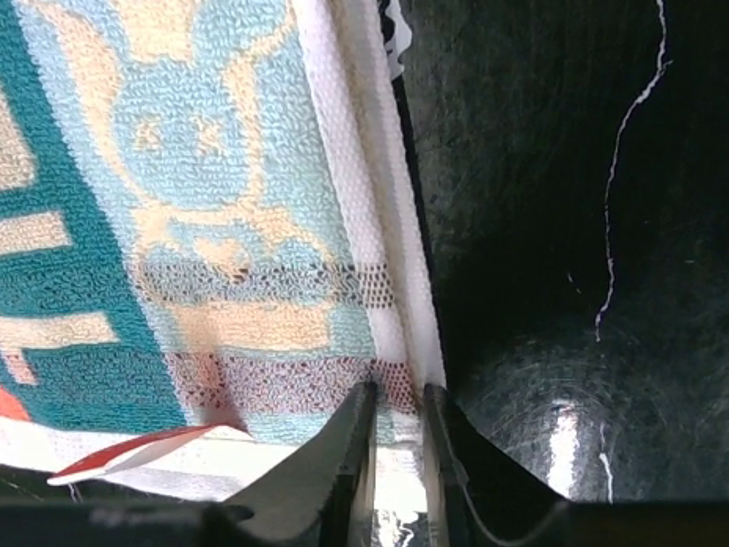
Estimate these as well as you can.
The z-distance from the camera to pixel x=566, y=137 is 11 cm.
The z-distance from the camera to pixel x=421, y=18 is 11 cm.
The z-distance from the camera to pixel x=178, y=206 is 14 cm.
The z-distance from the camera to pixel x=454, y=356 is 14 cm.
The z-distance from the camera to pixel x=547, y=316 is 13 cm.
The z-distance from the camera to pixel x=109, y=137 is 13 cm.
